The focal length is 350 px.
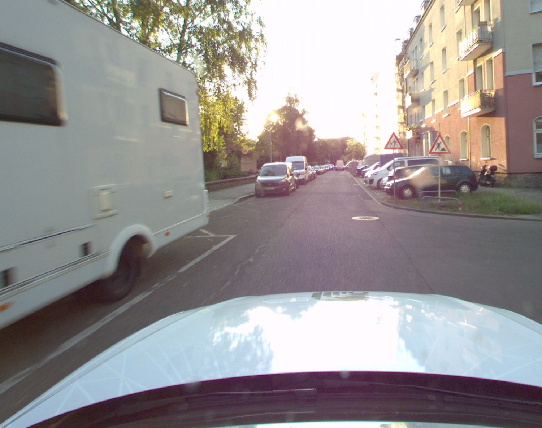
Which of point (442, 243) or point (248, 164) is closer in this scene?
point (442, 243)

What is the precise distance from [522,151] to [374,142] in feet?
157

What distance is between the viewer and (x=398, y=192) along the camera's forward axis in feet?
47.0

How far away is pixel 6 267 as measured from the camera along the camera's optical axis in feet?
10.4

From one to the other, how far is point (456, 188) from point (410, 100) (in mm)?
24049

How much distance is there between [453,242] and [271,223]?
15.8ft

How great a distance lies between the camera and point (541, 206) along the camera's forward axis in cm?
916

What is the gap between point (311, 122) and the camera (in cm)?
6497

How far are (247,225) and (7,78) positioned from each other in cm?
691

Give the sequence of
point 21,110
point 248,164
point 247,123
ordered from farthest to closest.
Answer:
point 247,123 → point 248,164 → point 21,110

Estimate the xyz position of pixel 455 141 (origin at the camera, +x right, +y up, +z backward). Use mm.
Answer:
(13641, 5143, -23459)

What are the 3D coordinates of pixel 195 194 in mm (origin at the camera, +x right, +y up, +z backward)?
(-1237, 358, -6391)

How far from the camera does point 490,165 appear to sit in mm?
17638

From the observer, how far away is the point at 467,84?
20218 mm

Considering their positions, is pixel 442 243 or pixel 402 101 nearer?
pixel 442 243

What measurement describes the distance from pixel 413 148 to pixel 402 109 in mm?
5001

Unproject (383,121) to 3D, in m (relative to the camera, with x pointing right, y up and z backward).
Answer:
(18.06, 14.33, -52.25)

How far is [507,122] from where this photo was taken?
15.3m

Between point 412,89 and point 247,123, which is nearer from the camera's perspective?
point 412,89

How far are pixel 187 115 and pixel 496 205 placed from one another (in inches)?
353

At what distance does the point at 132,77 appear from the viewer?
4.63m

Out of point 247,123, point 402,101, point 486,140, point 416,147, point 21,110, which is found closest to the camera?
point 21,110

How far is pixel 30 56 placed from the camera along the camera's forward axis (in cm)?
322
